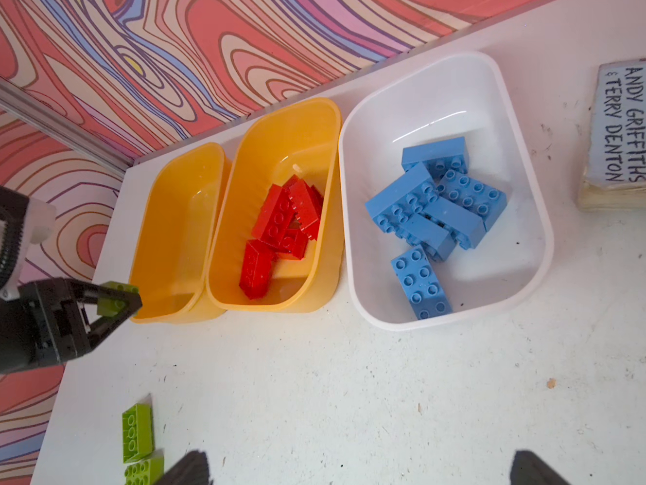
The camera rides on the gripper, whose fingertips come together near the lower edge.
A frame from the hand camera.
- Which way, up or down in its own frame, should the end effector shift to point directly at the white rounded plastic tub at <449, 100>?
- Up
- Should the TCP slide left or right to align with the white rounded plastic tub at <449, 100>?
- Right
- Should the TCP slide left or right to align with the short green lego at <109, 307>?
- Left
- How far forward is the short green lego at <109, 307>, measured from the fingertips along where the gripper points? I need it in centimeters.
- Approximately 23 centimeters
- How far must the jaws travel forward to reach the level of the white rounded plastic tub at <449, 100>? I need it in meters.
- Approximately 0.34 meters
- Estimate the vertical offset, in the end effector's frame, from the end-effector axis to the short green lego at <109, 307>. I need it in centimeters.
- Down by 9 centimeters
